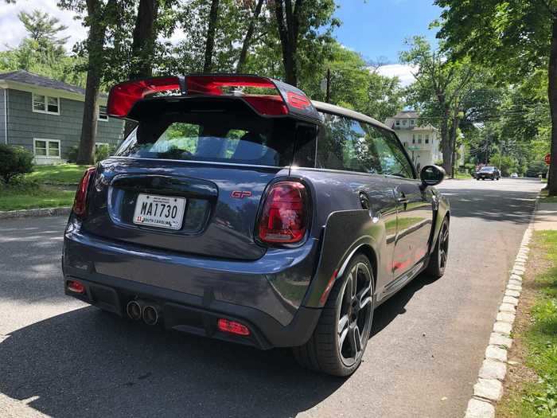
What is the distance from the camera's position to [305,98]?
278 cm

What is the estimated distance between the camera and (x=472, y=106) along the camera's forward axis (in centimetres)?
6644

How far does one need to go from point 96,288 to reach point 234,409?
108cm

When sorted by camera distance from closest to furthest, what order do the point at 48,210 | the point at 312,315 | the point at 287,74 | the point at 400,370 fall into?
1. the point at 312,315
2. the point at 400,370
3. the point at 48,210
4. the point at 287,74

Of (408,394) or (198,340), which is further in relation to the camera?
(198,340)

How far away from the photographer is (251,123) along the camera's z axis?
2771mm

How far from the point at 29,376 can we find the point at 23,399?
0.85ft

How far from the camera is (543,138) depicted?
5262 cm

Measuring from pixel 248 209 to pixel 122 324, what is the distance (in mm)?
1668

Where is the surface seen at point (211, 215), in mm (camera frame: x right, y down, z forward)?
(-366, 35, 2502)

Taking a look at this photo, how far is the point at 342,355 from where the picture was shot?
9.48ft

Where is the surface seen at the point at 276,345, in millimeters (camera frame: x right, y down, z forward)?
(-11, 719, 2430)

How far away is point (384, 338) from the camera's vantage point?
3598mm

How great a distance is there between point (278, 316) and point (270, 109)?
45.4 inches

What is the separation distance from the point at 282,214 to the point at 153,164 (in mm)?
925

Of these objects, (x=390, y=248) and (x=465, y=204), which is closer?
(x=390, y=248)

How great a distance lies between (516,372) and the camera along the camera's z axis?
3041 millimetres

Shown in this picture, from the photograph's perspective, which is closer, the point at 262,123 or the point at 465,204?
the point at 262,123

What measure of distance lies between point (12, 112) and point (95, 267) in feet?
86.1

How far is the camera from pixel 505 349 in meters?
3.36

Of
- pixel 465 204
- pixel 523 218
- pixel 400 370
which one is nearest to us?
pixel 400 370

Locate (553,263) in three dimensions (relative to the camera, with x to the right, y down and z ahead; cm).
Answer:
(375, 74, 628)

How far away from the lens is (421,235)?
439 cm
